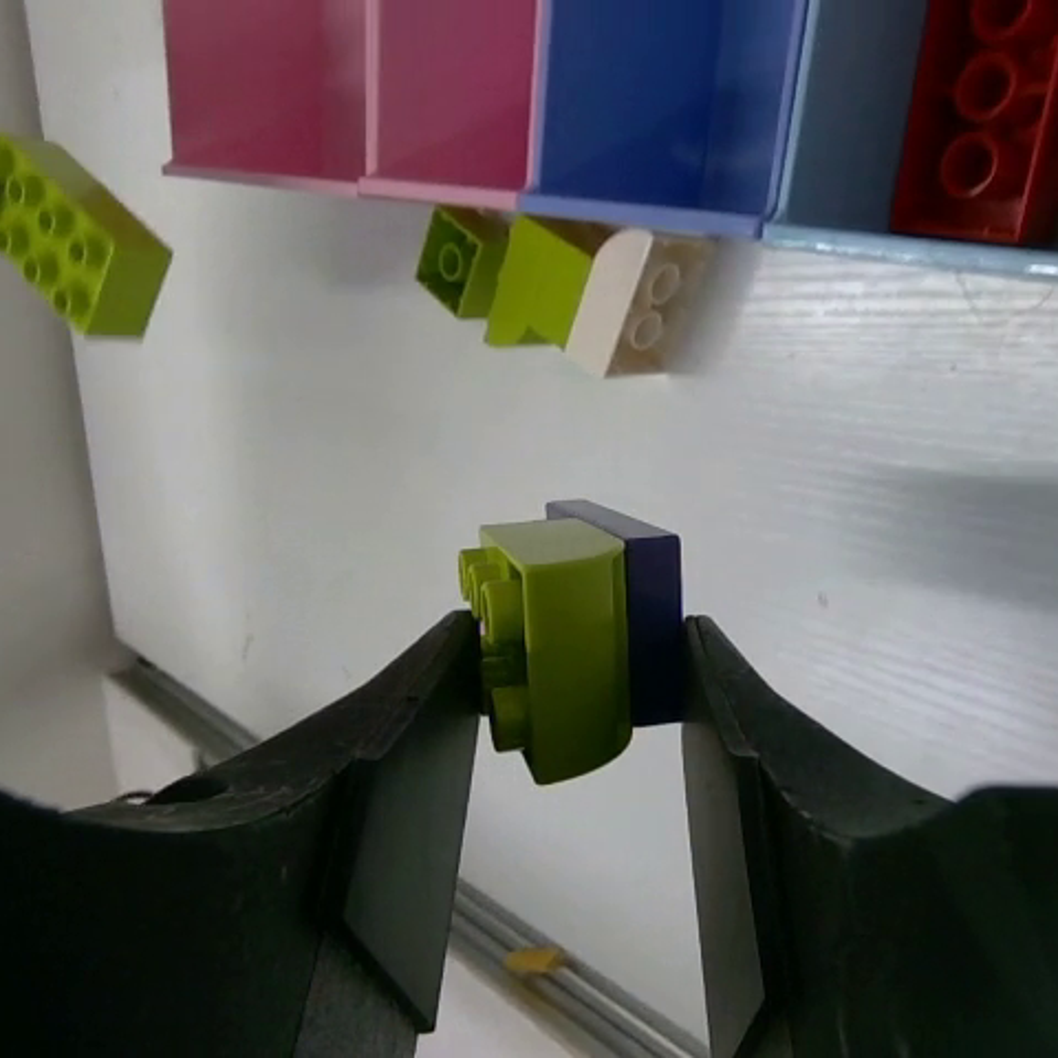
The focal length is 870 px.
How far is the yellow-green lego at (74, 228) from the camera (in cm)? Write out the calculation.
Actual span ≈ 3.5 cm
Endpoints: (27, 278), (109, 192)
Span in the image = sqrt((109 - 27)^2 + (278 - 192)^2) = 119 px
Distance from the camera = focal length * actual span / span in the image = 870 * 3.5 / 119 = 25.6 cm
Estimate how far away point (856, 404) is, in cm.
24.8
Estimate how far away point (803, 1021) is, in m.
0.063
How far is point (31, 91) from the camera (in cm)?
66.0
